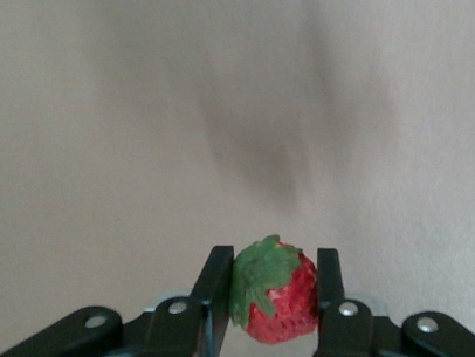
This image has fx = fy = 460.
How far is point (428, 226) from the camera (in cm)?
21.1
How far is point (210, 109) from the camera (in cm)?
21.8
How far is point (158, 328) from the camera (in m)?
0.108
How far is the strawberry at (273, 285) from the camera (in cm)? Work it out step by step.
Physical size ≈ 3.4 cm
Endpoints: (273, 235), (273, 343)
Size in pixels = 343 − 235 = 108 px
Distance from the camera = focal length × physical size / size in pixels = 460 × 3.4 / 108 = 14.5 cm
